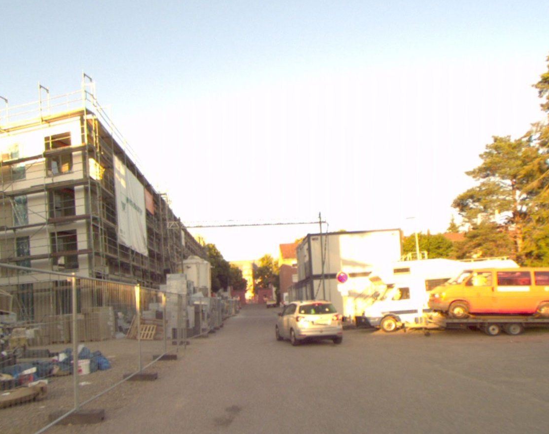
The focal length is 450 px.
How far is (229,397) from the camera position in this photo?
7.49m

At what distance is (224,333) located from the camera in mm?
24156

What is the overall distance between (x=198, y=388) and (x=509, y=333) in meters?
12.6

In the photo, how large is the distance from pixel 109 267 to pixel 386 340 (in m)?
19.9

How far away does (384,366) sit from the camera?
10.5 meters

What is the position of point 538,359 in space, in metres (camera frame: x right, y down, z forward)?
(6.29, 3.43, 10.82)

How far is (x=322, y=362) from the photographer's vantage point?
37.9 feet

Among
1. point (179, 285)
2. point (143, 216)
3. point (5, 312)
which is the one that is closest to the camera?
point (5, 312)

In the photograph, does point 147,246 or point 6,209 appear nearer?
point 6,209

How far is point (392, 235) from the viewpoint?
98.3ft

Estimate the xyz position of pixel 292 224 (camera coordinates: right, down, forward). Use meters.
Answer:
(1.04, 0.59, 28.46)

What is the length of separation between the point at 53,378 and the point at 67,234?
2115 centimetres

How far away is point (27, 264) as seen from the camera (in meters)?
27.1

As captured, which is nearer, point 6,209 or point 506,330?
point 506,330

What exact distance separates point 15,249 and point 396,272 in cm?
2295

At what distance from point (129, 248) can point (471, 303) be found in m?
26.7

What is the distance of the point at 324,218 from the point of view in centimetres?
2864

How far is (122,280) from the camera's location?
28.7 meters

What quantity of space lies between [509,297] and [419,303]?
3620mm

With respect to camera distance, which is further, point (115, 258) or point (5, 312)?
point (115, 258)

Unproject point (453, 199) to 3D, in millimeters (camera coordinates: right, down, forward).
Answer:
(18426, -1476, 49662)

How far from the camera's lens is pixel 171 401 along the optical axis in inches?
288

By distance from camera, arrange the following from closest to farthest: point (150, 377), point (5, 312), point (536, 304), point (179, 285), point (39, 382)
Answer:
point (39, 382), point (150, 377), point (5, 312), point (536, 304), point (179, 285)
